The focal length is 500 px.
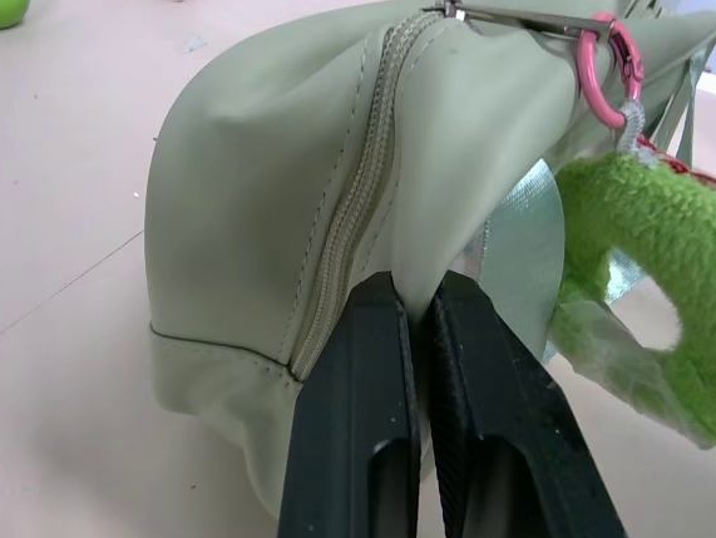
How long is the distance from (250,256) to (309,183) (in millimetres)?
24

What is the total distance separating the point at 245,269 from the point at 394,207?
1.67 inches

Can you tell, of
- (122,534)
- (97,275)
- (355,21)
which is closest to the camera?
(355,21)

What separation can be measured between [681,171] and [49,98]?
383 millimetres

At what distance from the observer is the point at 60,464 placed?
0.179m

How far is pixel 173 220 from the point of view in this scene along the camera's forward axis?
11.8cm

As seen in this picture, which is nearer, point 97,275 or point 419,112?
point 419,112

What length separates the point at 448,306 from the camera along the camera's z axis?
0.251 feet

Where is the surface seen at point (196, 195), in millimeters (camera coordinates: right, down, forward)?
(-37, -17, 113)

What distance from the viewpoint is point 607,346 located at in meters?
0.115

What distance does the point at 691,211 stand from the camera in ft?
0.297

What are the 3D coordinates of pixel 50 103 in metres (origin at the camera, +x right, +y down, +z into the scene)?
(-0.212, -0.114, 0.336)

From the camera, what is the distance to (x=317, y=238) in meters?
0.110

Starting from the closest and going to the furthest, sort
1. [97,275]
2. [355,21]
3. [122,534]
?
[355,21] < [122,534] < [97,275]

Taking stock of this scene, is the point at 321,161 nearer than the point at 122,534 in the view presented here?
Yes

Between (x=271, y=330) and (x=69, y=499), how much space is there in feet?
0.369

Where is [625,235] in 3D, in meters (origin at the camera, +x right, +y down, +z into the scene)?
(0.057, -0.007, 0.103)

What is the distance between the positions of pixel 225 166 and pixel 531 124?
64mm

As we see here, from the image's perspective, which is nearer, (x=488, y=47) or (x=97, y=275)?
(x=488, y=47)

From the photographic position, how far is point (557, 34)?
103 millimetres

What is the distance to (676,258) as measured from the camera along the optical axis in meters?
0.092

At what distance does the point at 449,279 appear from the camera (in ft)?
0.282

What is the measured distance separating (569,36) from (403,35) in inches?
1.44
